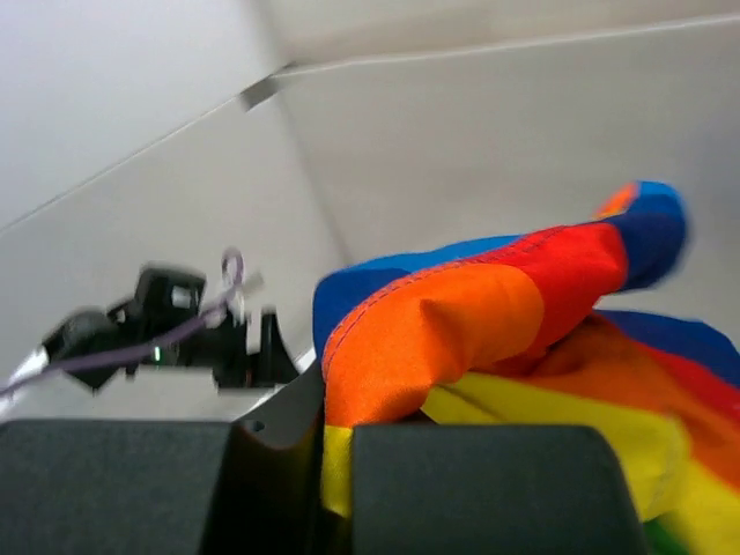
range to the spot at pixel x=556, y=179:
57.5 cm.
the spot at pixel x=544, y=57 distance to camera:
48.2 cm.
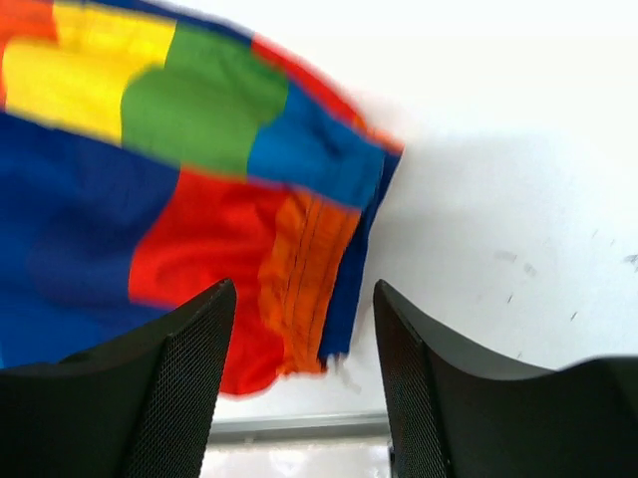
range to the spot at pixel x=574, y=181:
24.7 cm.
the spot at pixel x=578, y=330 distance to camera:
29.3 cm.
